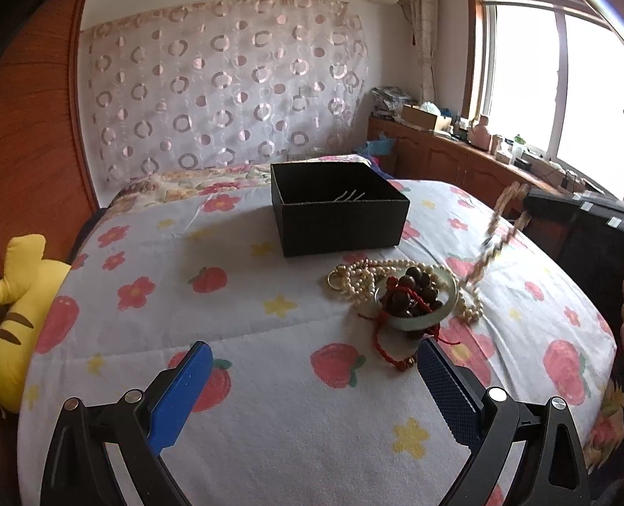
Range to the open black cardboard box @ <340, 208>?
A. 37.3 centimetres
B. 22.6 centimetres
-> B
How far off is the white strawberry-and-flower bedspread @ <249, 320> from whoever took this picture?
A. 18.5 centimetres
B. 7.2 centimetres
C. 11.6 centimetres
-> A
I want to know how far point <120, 360> is from the camera.
A. 14.0 centimetres
B. 30.8 centimetres
-> A
